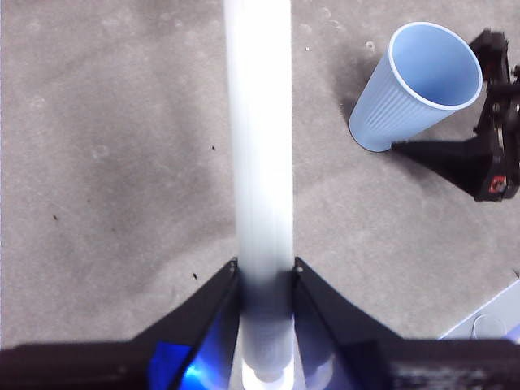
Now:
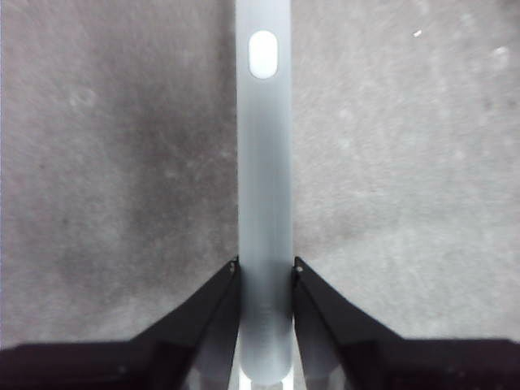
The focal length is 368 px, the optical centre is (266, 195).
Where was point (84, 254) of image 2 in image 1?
[131, 246]
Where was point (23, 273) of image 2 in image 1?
[97, 266]
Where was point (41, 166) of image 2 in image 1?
[87, 200]
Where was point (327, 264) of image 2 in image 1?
hidden
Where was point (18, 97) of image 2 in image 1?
[58, 161]
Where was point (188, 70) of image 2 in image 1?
[161, 115]
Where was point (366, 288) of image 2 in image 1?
[313, 223]
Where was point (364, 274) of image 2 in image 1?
[309, 215]
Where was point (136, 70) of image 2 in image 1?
[127, 124]
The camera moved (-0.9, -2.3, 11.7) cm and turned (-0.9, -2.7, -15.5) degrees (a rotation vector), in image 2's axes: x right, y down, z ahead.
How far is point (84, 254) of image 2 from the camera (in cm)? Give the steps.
In image 1: (131, 246)
Lens distortion: small
With the camera's turn undone = (131, 246) rotated by (0.9, 2.7, 15.5) degrees = (143, 204)
Shift in x = 143 - 84 = 59 px
Pixels from centre = 143 - 266 = -123 px
Depth = (focal length × move right - pixels from centre × move ahead) / shift = (368 × (-0.9) - (-123) × 11.7) / 59 = (-331.2 - (-1439.1)) / 59 = 1107.9 / 59 = 18.8 cm
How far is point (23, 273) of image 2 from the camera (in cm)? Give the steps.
In image 1: (97, 266)
Lens distortion: small
With the camera's turn undone = (97, 266) rotated by (0.9, 2.7, 15.5) degrees = (106, 214)
Shift in x = 106 - 23 = 83 px
Pixels from centre = 106 - 266 = -160 px
Depth = (focal length × move right - pixels from centre × move ahead) / shift = (368 × (-0.9) - (-160) × 11.7) / 83 = (-331.2 - (-1872)) / 83 = 1540.8 / 83 = 18.6 cm
